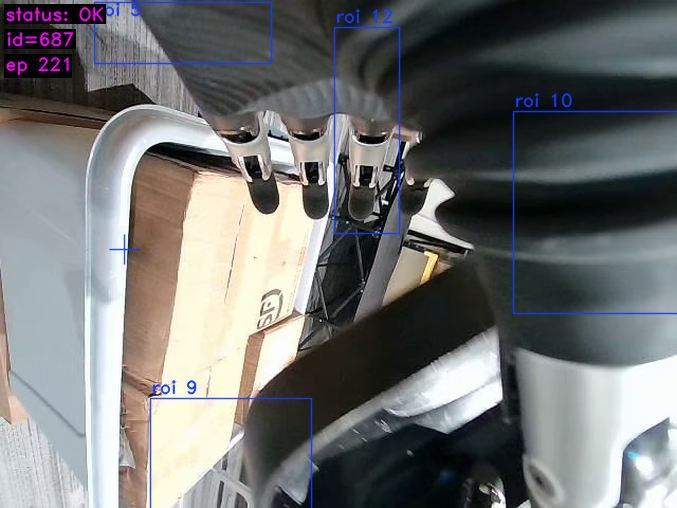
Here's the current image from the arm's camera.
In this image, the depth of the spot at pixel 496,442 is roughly 17 cm.
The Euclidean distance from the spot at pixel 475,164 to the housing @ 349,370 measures 11 cm.
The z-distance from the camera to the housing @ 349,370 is 14 cm.
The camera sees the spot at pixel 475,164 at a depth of 5 cm.
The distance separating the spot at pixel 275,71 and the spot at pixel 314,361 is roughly 12 cm.
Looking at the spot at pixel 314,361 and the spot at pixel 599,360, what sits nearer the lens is the spot at pixel 599,360.
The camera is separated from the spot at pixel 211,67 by 7 cm.
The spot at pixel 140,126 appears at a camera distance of 24 cm.
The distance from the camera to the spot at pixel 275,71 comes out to 7 cm.
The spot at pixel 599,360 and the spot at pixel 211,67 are 10 cm apart.
